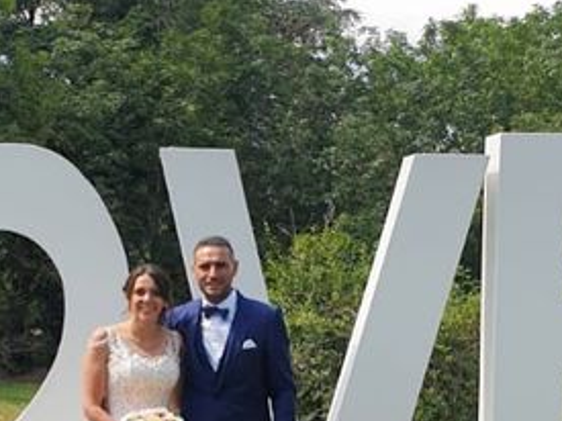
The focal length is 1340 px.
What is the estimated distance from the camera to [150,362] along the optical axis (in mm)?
5410

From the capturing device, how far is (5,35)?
25.4 metres

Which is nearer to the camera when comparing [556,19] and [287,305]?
[287,305]

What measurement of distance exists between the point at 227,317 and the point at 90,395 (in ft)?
2.12

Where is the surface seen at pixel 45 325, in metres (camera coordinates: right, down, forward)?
(-4.35, 2.14, 24.64)

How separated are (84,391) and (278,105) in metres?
21.2

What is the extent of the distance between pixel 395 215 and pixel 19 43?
50.8 ft

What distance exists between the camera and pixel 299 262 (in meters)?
13.5

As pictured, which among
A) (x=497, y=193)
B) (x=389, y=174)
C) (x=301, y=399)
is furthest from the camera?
(x=389, y=174)

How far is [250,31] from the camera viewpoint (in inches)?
1043

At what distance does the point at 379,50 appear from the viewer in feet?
92.4

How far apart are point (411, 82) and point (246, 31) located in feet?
11.9

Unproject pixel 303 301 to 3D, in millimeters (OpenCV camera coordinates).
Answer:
(217, 892, 13235)

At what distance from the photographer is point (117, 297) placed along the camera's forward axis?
19.9 ft

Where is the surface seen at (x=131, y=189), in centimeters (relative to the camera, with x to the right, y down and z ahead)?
(-273, -39, 2444)

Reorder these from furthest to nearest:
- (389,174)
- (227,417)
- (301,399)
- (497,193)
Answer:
1. (389,174)
2. (301,399)
3. (497,193)
4. (227,417)

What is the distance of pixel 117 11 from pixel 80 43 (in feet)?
9.84

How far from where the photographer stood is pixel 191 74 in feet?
79.6

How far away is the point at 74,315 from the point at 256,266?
853 millimetres

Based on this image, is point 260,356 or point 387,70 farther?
point 387,70

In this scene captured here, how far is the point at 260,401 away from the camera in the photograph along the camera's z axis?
5.39 meters

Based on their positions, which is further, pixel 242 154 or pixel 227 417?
pixel 242 154

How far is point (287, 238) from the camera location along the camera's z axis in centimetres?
2660
